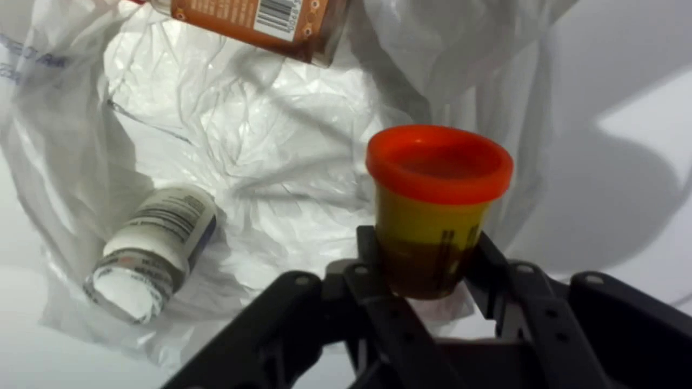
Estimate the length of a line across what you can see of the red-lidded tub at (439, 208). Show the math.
Physical size ≈ 6.4 cm
Opposite edges: (439, 126), (439, 297)
Size in pixels = 297 - 126 = 171 px
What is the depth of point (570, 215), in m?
0.28
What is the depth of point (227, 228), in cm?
27.2
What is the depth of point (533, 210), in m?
0.28
